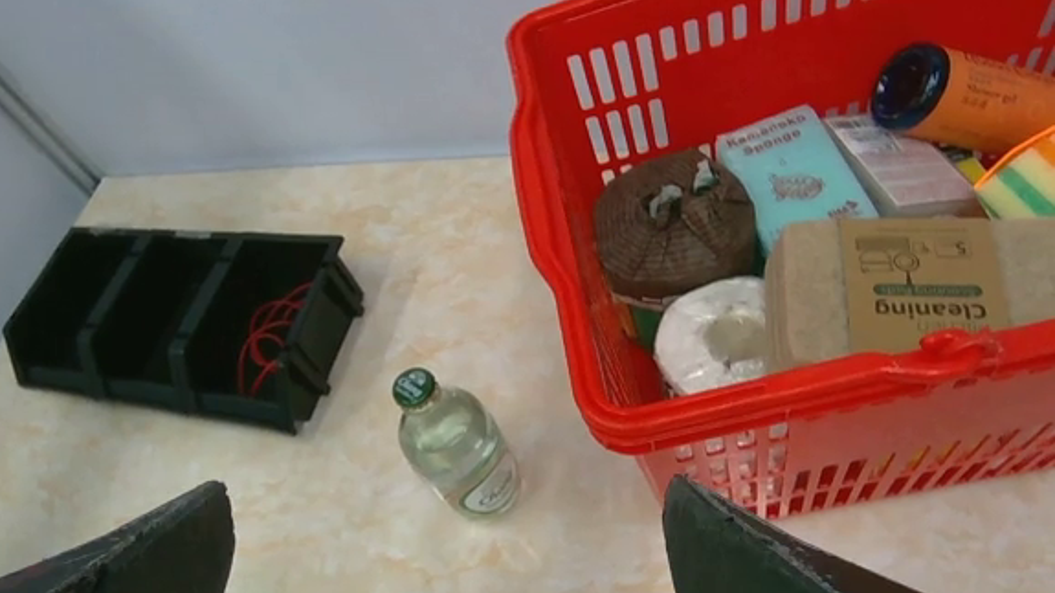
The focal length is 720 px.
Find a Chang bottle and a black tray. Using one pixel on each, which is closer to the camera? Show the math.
Chang bottle: at (450, 436), depth ≈ 45.7 cm
Black tray: at (134, 316), depth ≈ 73.7 cm
Comparison: 45.7 < 73.7
Answer: Chang bottle
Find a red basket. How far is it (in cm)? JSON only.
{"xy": [674, 57], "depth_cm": 48.3}
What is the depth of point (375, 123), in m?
0.790
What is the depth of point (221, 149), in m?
0.892
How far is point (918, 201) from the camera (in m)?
0.454
